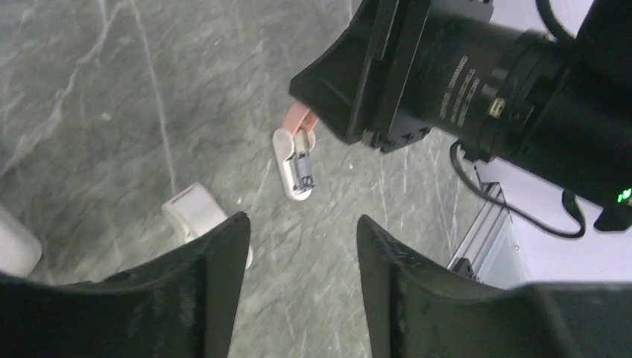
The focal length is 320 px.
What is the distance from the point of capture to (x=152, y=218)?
21.8cm

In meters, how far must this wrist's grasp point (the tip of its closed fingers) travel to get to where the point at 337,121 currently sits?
0.080

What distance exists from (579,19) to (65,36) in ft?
1.764

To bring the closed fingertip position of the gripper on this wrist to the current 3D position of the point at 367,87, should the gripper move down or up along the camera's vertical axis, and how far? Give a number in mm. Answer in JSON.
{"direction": "up", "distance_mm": 68}

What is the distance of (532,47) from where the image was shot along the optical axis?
0.443 ft

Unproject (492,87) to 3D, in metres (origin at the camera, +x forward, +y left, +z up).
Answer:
(0.139, -0.077, 0.041)

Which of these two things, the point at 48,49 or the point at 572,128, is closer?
the point at 572,128

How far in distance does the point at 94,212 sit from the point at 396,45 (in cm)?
20.1

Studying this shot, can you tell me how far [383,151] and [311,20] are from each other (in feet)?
0.667

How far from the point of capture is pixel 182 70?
0.781 feet

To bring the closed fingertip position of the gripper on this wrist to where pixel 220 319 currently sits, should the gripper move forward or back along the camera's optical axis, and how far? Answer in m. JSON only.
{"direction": "back", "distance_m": 0.048}

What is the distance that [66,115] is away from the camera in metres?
0.192

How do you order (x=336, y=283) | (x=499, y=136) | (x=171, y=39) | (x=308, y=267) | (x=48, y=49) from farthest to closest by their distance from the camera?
(x=336, y=283) > (x=308, y=267) > (x=171, y=39) > (x=48, y=49) > (x=499, y=136)

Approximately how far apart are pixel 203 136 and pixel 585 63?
0.225 m

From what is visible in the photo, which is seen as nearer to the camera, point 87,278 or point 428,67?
point 428,67

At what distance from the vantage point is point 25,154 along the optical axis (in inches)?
7.04

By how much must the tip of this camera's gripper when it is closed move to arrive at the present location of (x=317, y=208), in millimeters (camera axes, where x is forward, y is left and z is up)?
(162, -8, -9)

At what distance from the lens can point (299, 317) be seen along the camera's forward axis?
0.289m

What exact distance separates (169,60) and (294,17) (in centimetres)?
13.5

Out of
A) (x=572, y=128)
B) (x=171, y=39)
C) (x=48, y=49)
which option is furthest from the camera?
(x=171, y=39)

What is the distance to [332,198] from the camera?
12.78 inches

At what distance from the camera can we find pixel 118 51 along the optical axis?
0.695 feet

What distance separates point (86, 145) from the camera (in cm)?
19.7

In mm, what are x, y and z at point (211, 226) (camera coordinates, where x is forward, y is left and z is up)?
(209, 68, -29)

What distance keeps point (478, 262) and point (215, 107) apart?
47.1 cm

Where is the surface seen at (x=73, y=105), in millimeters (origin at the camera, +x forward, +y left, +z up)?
(194, 148, 46)
